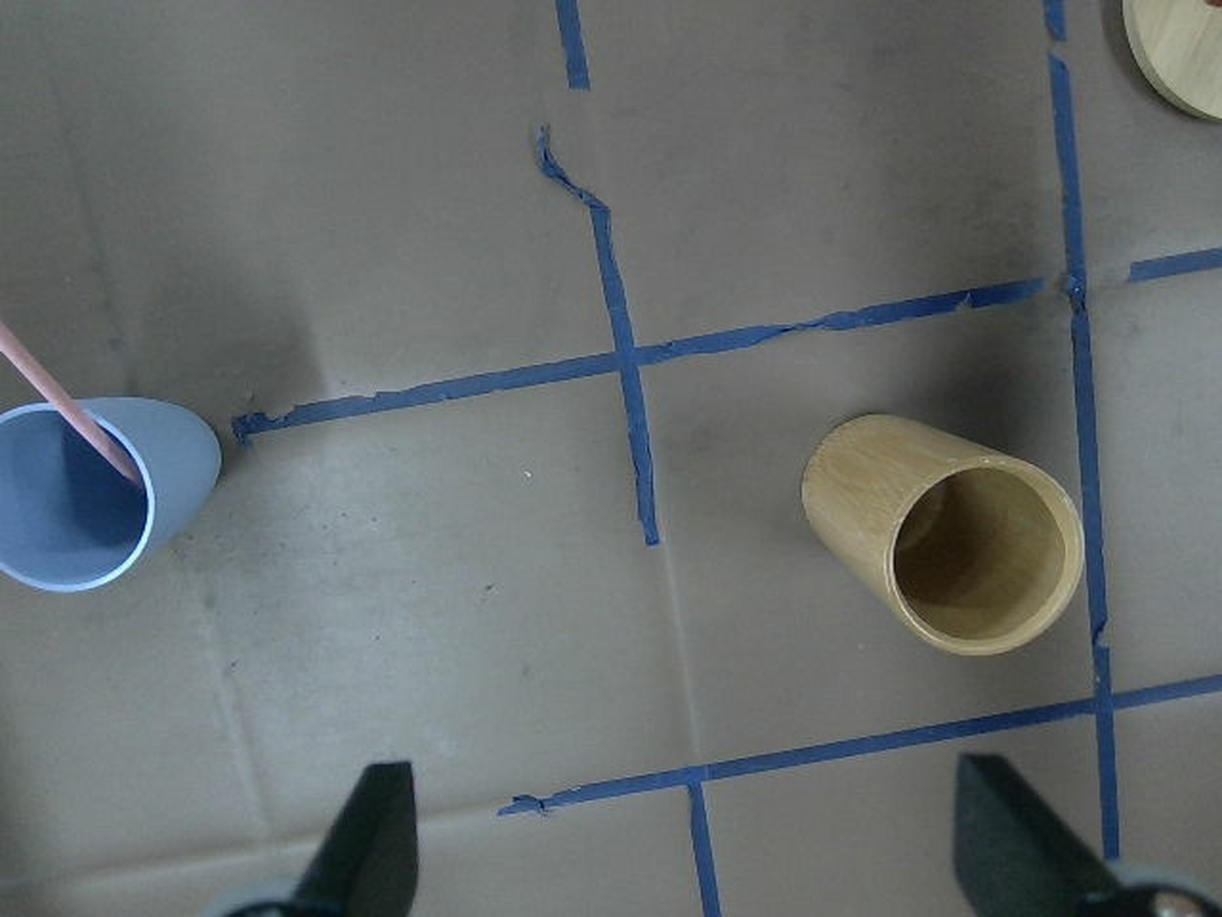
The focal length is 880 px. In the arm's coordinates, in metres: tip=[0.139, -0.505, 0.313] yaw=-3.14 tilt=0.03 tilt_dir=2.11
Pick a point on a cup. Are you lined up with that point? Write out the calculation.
Cup: at (86, 497)
Where the gripper would land: (630, 498)
Offset right in the picture ≈ -0.260 m
Offset up in the picture ≈ 0.011 m
Picture right, in the arm's axes = (cos(yaw), sin(yaw)) = (cos(-3.14), sin(-3.14)) = (-1.000, -0.002)
Picture up, in the arm's axes = (-sin(yaw), cos(yaw)) = (0.002, -1.000)
Move = offset right × picture right + offset up × picture up = -0.260 × (-1.000, -0.002) + 0.011 × (0.002, -1.000) = (0.260, -0.010) m
New position = tip + move = (0.139, -0.505) + (0.260, -0.010) = (0.399, -0.515) m
Distance to move = √(0.260² + (-0.010)²) = 0.260 m
Lined up (within 0.02 m)? 0.260 ≥ 0.02, so no
